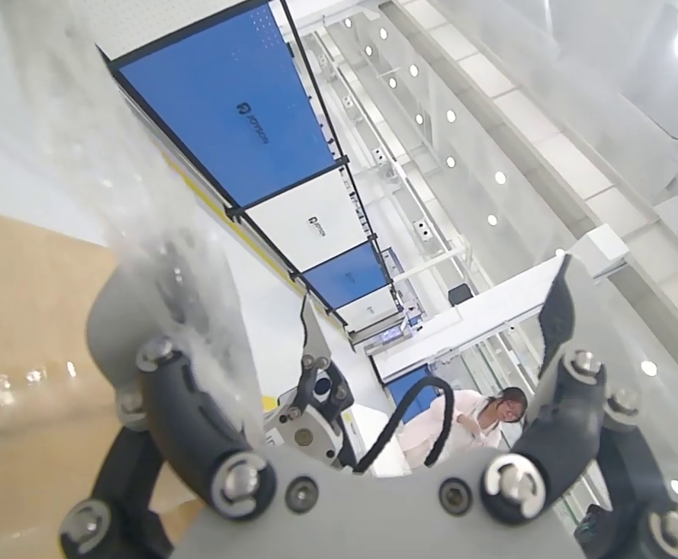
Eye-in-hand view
Between pixel x=9, y=279 and pixel x=657, y=271, what's the distance (metres)? A rough figure will do. Leave out the unit.
6.0

Checking: how far is pixel x=497, y=72 from my camera right now (metres)? A rough figure will do. Leave out the unit.
5.5

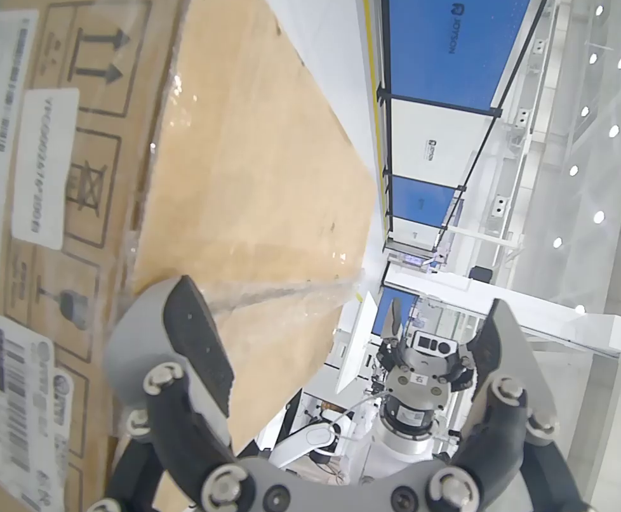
Between pixel x=97, y=398 and pixel x=488, y=57, what's the distance (metres)? A rough figure will do. Leave out the unit.
3.0

Checking: how far is pixel x=286, y=441 from my camera right now (metres)? A rough figure will do. Leave out the unit.
1.9

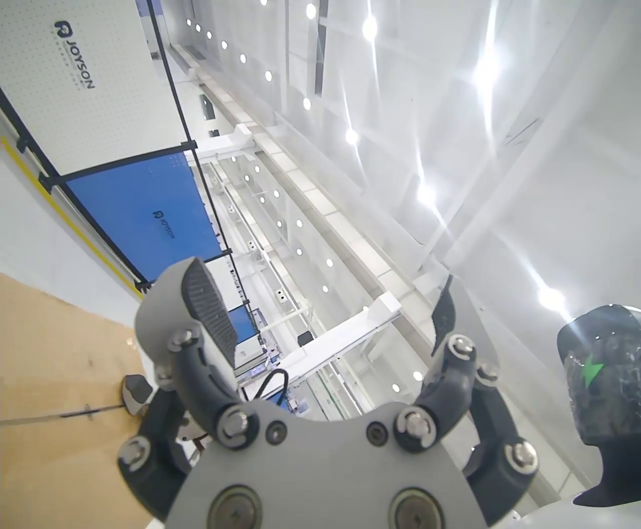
Between pixel x=119, y=235 and pixel x=95, y=245, what's the distance (metres)? A rough figure will do. Leave out the unit.
0.2

Checking: how far is pixel x=71, y=214 from my camera right now (metres)? A rough figure will do. Leave out the unit.
1.9

